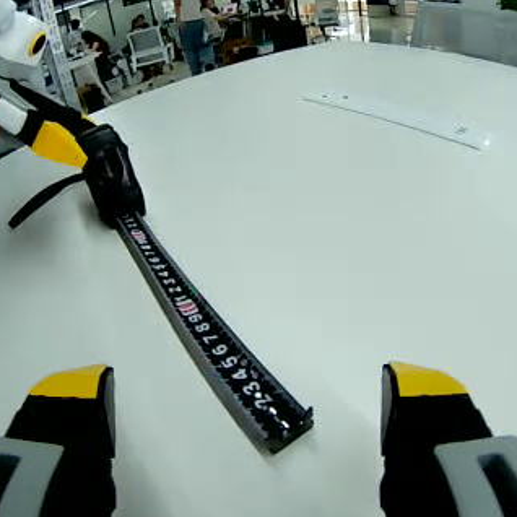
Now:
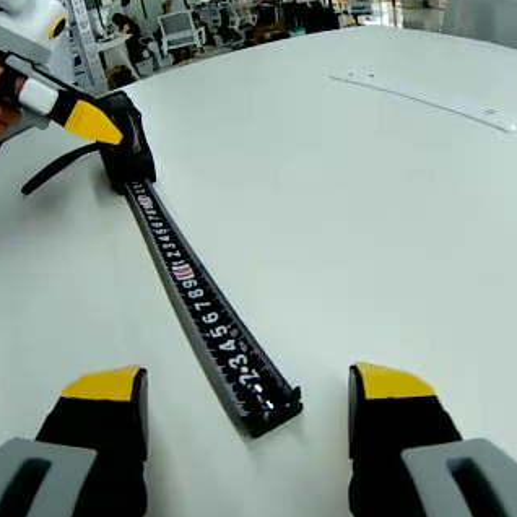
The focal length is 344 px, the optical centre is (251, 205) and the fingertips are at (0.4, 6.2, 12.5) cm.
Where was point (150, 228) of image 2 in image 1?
[148, 264]
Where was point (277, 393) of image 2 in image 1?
[290, 413]
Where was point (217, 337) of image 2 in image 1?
[228, 367]
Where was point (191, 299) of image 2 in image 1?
[198, 334]
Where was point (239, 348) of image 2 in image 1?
[251, 376]
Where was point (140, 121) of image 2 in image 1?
[127, 155]
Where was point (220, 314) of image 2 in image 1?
[228, 346]
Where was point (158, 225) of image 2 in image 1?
[155, 260]
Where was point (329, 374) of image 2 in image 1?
[333, 395]
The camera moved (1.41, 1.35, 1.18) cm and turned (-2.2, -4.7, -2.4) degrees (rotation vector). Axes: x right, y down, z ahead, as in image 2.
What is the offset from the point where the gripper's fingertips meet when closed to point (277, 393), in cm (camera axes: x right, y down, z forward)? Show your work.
In image 1: (290, 413)
Lens distortion: too large to triangulate
Depth ≈ 11.9 cm
Right of the camera ≈ 1.0 cm
Down from the camera ≈ 7.3 cm
Offset = (right, down, depth) − fingertips = (1.0, 7.3, 11.9) − (0.4, 6.2, 12.5) = (0.6, 1.1, -0.6) cm
Between the fingers? maybe
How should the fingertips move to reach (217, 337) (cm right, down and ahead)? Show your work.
In image 1: (228, 367)
Lens distortion: significant, but it mostly cancels in the depth
Corrected for the turn = (228, 367) rotated by (2.2, 4.7, 2.4) degrees = (250, 350)
Shift in x = 250 − 217 = 33 px
Pixels from centre = 250 − 251 = -1 px
Depth = (focal length × move right − pixels from centre × move ahead) ÷ shift = (344 × 1.41 − (-1) × 1.18) ÷ 33 = (485.04 − (-1.18)) ÷ 33 = 486.22 ÷ 33 = 14.7 cm
Right of the camera ≈ -1.5 cm
Down from the camera ≈ 6.0 cm
Offset = (right, down, depth) − fingertips = (-1.5, 6.0, 14.7) − (0.4, 6.2, 12.5) = (-1.9, -0.2, 2.2) cm
Between the fingers? no
